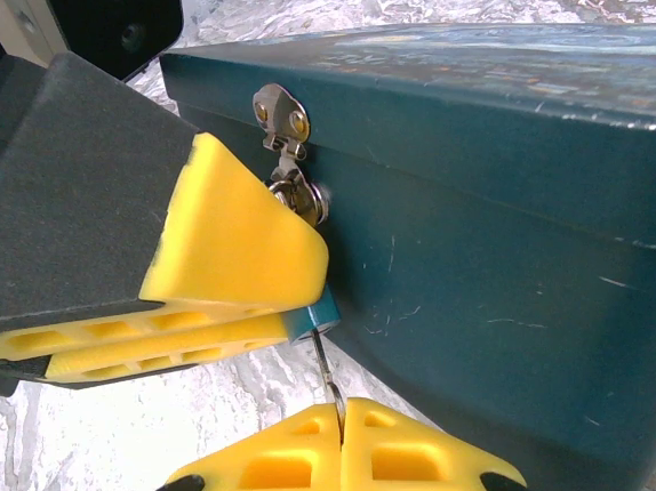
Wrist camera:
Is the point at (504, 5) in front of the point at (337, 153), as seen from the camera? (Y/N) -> N
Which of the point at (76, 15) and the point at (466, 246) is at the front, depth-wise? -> point at (466, 246)
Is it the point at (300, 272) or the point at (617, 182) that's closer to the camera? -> point at (617, 182)
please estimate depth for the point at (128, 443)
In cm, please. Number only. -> 22.4
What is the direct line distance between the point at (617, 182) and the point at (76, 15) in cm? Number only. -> 11.8
